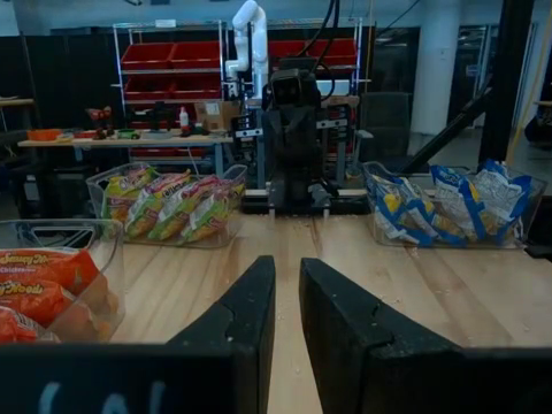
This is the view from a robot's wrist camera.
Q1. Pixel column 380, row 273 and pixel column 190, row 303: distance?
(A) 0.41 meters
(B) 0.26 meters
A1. (B)

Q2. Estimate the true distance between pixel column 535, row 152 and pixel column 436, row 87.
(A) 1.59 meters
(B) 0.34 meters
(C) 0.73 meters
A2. (A)

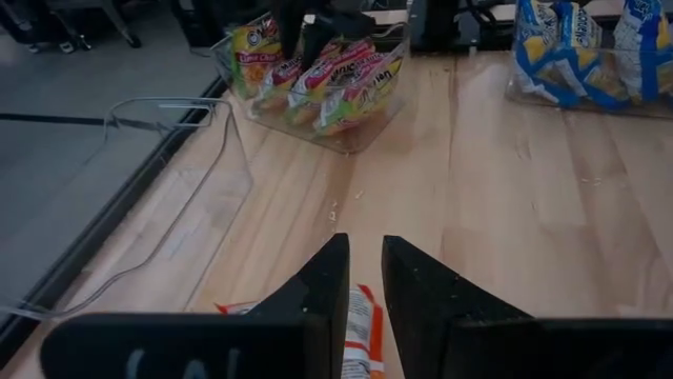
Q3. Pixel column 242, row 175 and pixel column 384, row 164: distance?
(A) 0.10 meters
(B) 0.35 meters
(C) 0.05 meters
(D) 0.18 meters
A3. (D)

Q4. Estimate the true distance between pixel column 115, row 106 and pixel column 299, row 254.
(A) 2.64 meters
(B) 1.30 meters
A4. (A)

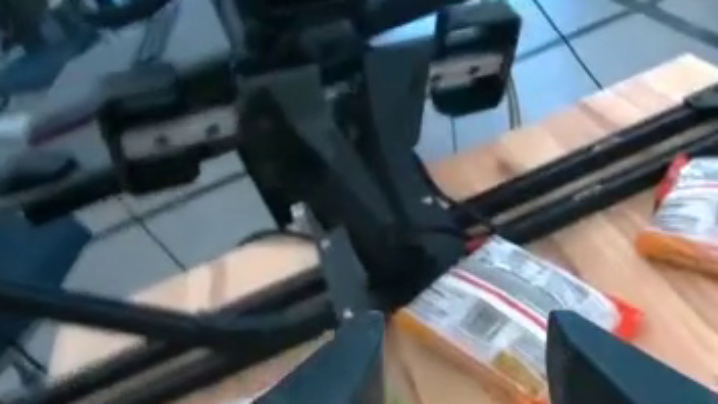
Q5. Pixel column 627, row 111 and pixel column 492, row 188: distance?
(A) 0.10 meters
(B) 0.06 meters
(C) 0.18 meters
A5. (C)

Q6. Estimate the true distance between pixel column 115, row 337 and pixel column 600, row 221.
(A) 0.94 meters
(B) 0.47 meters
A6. (B)

